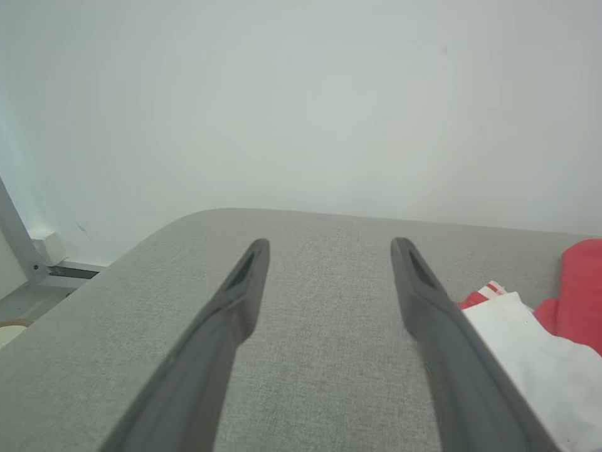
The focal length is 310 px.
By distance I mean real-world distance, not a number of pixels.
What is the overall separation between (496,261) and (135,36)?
0.73 metres

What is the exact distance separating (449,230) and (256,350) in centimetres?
31.6

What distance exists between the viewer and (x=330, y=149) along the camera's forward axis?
23.74 inches

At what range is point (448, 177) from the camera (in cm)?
56.8

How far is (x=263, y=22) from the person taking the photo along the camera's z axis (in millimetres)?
546

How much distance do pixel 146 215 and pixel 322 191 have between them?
0.45 meters

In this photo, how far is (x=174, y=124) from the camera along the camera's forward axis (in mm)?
665

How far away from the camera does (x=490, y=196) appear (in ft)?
1.84

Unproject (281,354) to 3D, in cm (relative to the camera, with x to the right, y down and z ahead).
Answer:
(-1.5, 10.1, 23.7)

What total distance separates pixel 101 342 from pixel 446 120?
0.59 m

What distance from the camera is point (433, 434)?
17.2cm

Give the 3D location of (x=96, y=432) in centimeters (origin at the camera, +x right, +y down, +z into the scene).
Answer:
(-13.5, 13.6, 19.8)

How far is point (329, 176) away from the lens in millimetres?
626

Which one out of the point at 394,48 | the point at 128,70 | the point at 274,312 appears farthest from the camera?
the point at 128,70

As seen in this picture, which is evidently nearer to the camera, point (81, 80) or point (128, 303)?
point (128, 303)

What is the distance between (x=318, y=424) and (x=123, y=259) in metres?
0.34

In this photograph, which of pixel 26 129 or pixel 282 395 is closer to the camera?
pixel 282 395

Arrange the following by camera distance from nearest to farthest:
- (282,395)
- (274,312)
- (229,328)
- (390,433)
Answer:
(229,328), (390,433), (282,395), (274,312)

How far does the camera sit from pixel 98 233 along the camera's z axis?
2.784 feet

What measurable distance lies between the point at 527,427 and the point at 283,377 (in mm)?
196

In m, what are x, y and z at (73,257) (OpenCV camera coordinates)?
(-0.656, 0.092, 0.913)

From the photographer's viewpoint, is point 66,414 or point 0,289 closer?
point 66,414

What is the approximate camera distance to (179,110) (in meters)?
0.65
